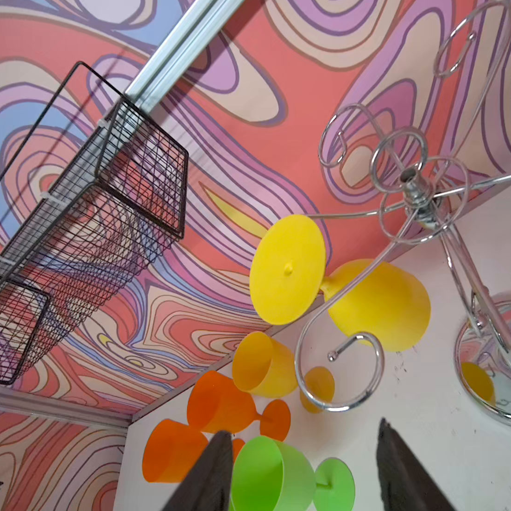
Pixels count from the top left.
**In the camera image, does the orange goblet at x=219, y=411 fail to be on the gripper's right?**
yes

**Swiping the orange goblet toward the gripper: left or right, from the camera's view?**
right

